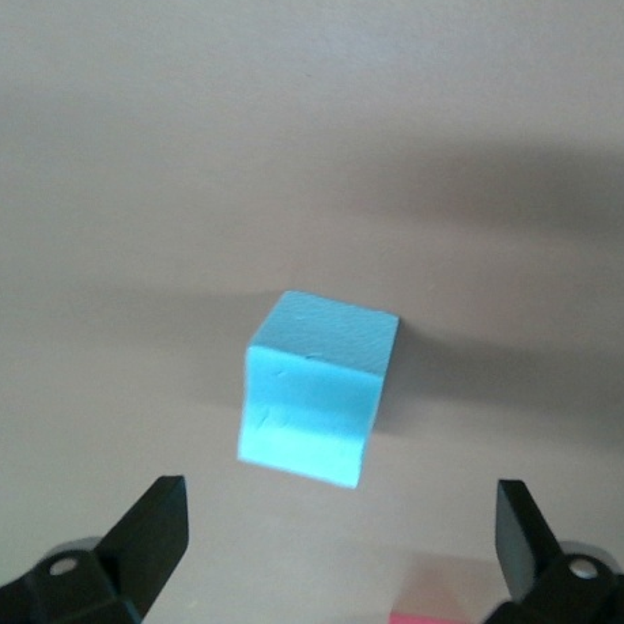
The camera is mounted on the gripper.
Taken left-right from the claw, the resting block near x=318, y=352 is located 0.016m to the left.
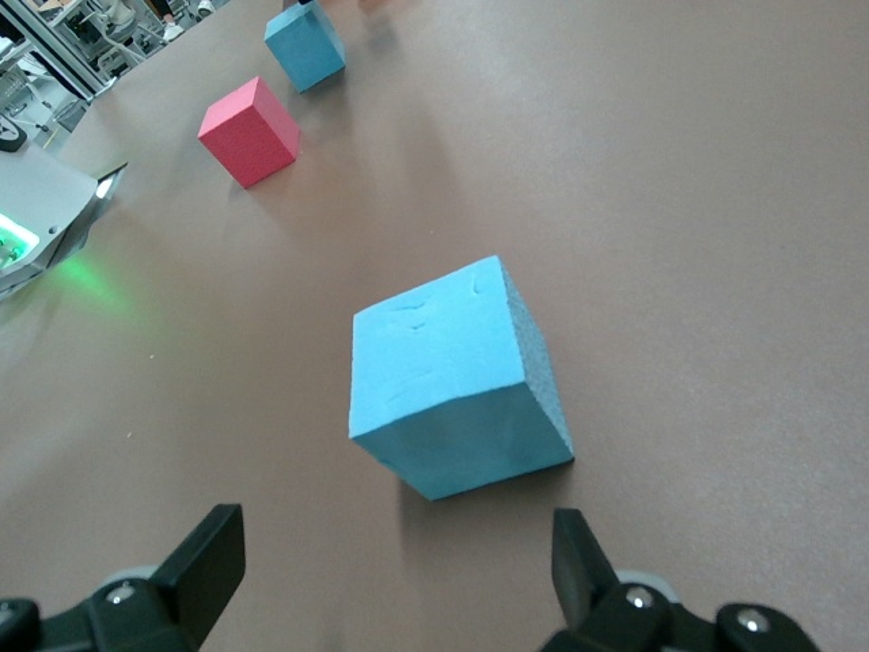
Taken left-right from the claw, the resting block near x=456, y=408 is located 0.017m to the right.
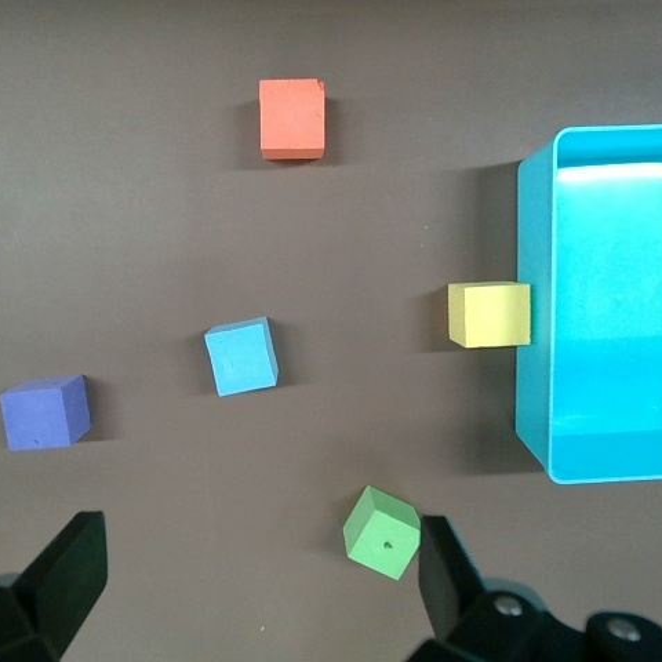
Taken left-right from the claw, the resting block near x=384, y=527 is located 0.098m to the right.
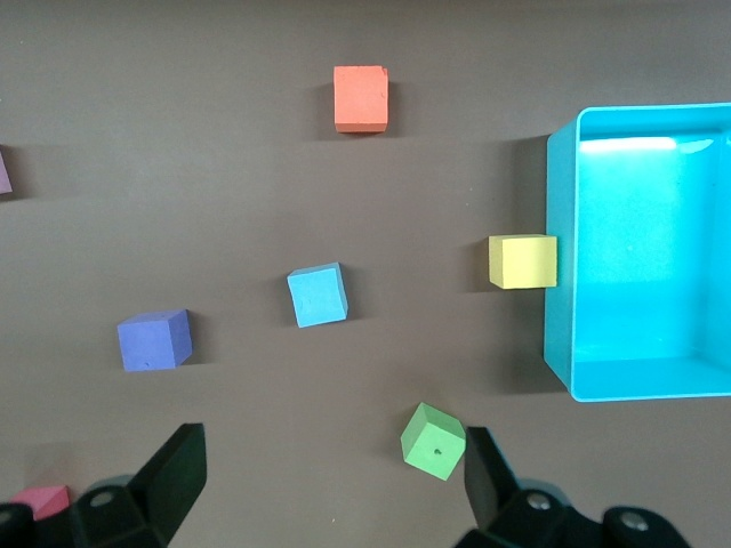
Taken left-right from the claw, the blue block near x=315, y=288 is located 0.047m to the left.
